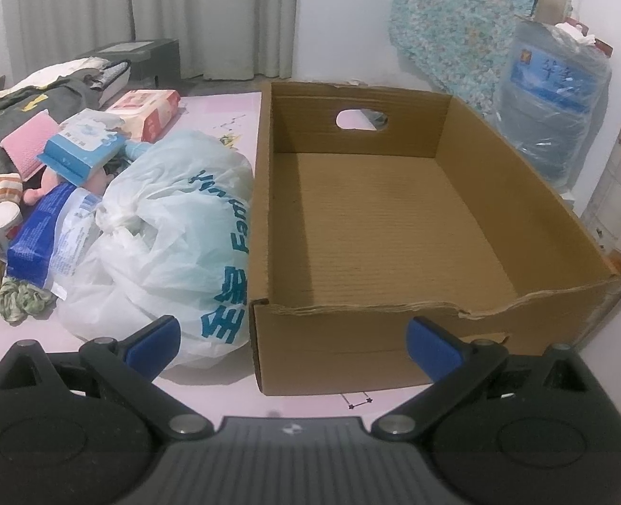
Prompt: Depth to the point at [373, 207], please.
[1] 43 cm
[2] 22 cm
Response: 1

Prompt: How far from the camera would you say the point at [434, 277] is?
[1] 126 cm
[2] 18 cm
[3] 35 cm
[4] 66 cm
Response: 3

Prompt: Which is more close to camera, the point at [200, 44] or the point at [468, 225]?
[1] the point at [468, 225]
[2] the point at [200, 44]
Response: 1

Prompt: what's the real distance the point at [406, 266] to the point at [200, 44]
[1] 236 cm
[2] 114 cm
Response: 1

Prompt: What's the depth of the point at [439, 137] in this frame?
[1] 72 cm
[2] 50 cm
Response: 2

